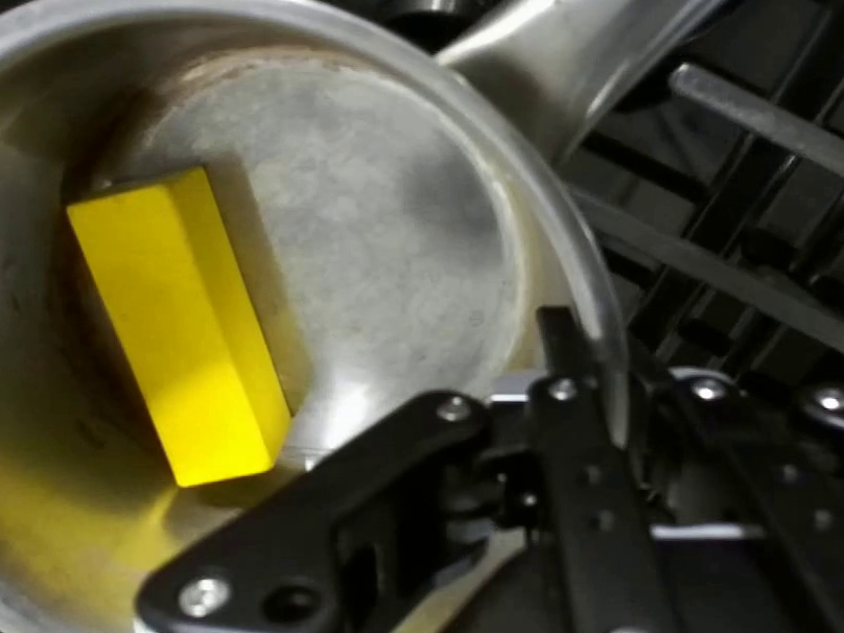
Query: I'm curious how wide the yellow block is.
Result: Approximately 3.6 centimeters.
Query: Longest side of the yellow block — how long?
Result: Approximately 8.4 centimeters.
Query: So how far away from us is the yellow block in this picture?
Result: Approximately 20.4 centimeters.
